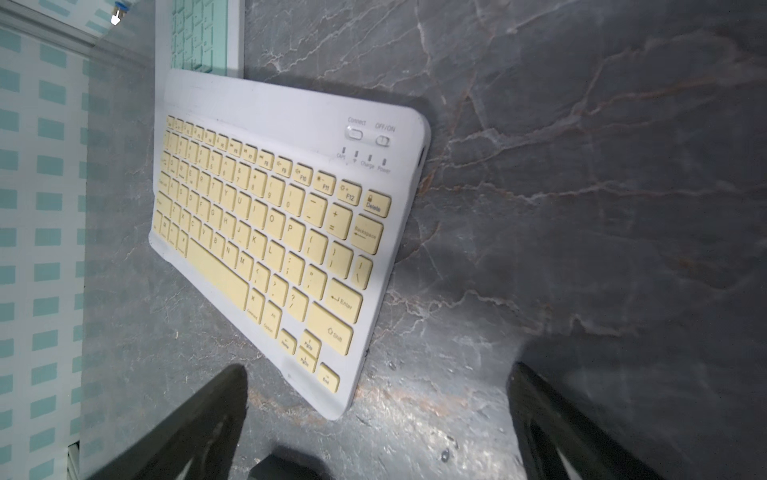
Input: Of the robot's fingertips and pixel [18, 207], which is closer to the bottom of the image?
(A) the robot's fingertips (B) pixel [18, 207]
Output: (A) the robot's fingertips
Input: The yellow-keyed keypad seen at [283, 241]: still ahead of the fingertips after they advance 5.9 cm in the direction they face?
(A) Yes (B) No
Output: (A) Yes
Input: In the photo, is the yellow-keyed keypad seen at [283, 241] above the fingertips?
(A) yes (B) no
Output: (A) yes
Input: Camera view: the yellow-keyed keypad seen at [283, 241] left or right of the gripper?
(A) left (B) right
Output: (A) left
